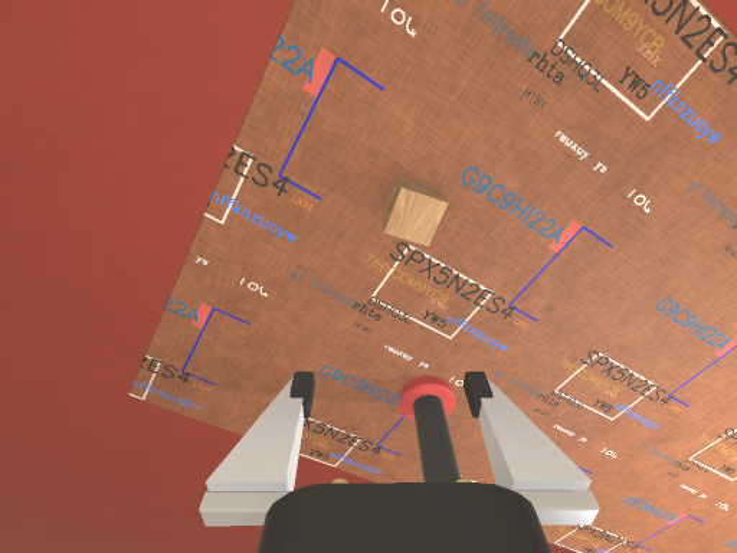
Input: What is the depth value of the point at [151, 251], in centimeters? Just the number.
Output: 135.5
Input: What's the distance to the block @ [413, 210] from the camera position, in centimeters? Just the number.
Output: 40.8
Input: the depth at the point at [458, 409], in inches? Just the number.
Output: 25.3
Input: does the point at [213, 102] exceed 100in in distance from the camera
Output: no
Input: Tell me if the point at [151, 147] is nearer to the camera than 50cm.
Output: no
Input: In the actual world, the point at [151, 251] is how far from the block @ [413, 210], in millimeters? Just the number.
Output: 1255
